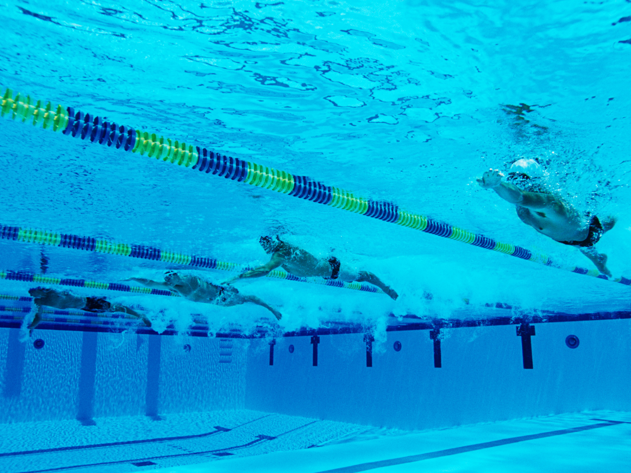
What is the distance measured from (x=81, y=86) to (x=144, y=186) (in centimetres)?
159

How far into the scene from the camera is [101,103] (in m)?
3.67

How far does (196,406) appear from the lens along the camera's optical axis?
665 inches

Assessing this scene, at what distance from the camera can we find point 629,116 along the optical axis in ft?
12.9

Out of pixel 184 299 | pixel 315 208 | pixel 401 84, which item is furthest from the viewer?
pixel 184 299

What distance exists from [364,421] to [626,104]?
12335mm

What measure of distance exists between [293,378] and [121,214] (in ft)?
41.9

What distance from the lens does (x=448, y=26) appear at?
3.08m

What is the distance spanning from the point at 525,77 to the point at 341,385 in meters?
13.1

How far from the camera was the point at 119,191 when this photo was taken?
16.4 ft

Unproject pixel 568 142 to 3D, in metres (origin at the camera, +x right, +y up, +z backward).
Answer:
(2.29, 0.85, -4.30)

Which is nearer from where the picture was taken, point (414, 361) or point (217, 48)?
point (217, 48)

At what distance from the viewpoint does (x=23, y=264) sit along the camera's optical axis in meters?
7.71

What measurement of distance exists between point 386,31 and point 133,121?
227 centimetres

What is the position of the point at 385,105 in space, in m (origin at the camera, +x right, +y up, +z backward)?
(0.57, 1.10, -3.84)

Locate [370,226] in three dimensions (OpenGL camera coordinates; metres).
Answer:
(0.73, 0.14, -6.26)

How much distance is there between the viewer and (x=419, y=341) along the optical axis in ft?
43.1

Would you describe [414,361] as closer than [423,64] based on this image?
No

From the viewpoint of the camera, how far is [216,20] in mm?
2955

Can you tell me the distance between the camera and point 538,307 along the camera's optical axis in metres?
10.8

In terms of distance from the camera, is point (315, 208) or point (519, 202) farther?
point (315, 208)

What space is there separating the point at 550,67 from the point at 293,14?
6.24 feet

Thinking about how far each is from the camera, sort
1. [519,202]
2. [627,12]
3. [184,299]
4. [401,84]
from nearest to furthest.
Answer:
[627,12]
[401,84]
[519,202]
[184,299]
